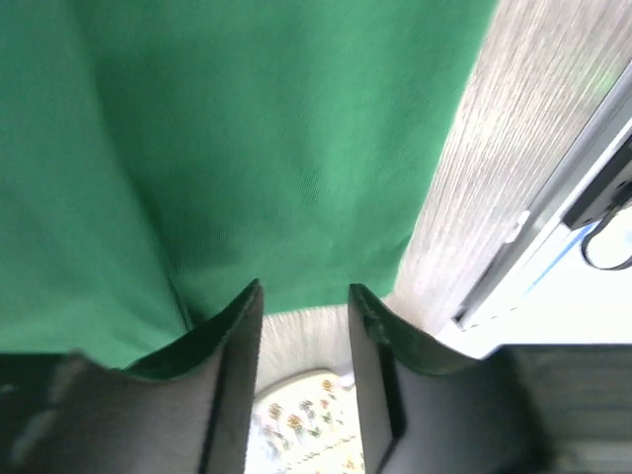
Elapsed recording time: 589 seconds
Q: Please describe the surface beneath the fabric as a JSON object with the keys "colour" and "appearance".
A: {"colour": "grey", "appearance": "wood-grain"}
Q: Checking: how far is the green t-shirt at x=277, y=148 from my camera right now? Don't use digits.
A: Five inches
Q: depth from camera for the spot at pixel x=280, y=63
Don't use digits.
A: Four inches
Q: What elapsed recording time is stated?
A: 589 seconds
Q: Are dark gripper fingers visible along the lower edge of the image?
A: Yes, they are visible.
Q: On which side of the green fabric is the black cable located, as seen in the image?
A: The black cable is to the right of the green fabric.
